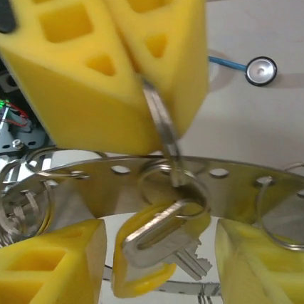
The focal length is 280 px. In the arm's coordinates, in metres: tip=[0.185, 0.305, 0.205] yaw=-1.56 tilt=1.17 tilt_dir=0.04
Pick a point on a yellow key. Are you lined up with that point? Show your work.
Yellow key: at (121, 261)
Where the gripper would land if it went straight down: (161, 233)
Offset right in the picture ≈ -0.011 m
Offset up in the picture ≈ -0.011 m
Picture right, in the arm's axes = (cos(yaw), sin(yaw)) = (cos(-1.56), sin(-1.56)) = (0.011, -1.000)
Picture up, in the arm's axes = (-sin(yaw), cos(yaw)) = (1.000, 0.011)
Move = offset right · picture right + offset up · picture up = -0.011 · (0.011, -1.000) + (-0.011) · (1.000, 0.011) = (-0.011, 0.011) m
Goal = tip + move = (0.185, 0.305) + (-0.011, 0.011) = (0.174, 0.316) m
Length of the move = √((-0.011)² + 0.011²) = 0.016 m
Lined up (within 0.02 m)? 0.016 < 0.02, so yes
